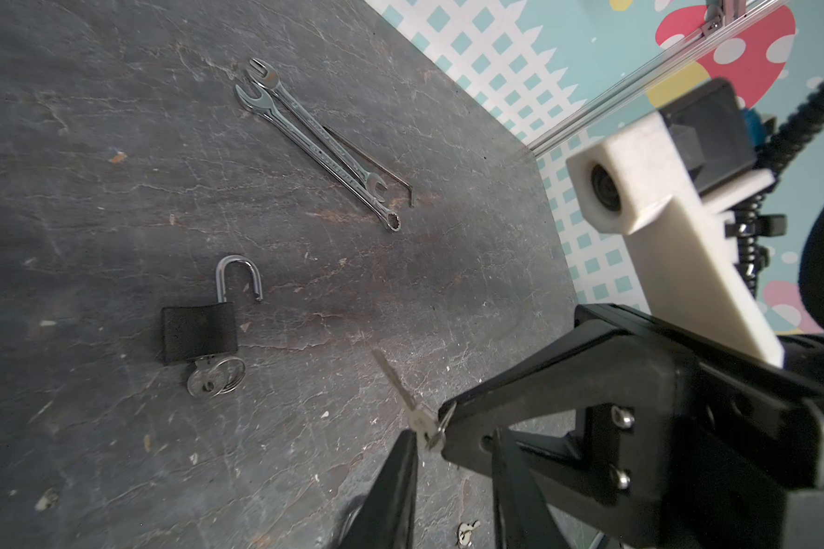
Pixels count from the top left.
Which word, left or right, makes 'the dark padlock located at (200, 330) is not to the ___ of the gripper' true from the camera's view? Return JSON.
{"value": "right"}
Suppose the robot spins its wrist half a turn around the camera's viewing axis. Would the dark padlock located at (200, 330) then appear right or left of the thin metal rod located at (330, 130)? Return JSON.
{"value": "right"}
Which side of the small key located at (463, 533), left or right as the camera sees it, would you poke so that it slides closer to the thin metal rod located at (330, 130)? Return JSON.
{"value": "right"}
If the camera faces along -z, as in OpenGL, which would have the smaller z coordinate, the thin metal rod located at (330, 130) or the dark padlock located at (200, 330)? Return JSON.
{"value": "the thin metal rod"}
To stretch a string straight from the camera to one object, which needs the shorter string, the small key located at (463, 533) or the dark padlock located at (200, 330)? Return JSON.
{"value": "the dark padlock"}
If a scanner read this picture from top to bottom, which of the small key located at (463, 533) or the thin metal rod located at (330, 130) would get scanned first? Return JSON.
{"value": "the thin metal rod"}
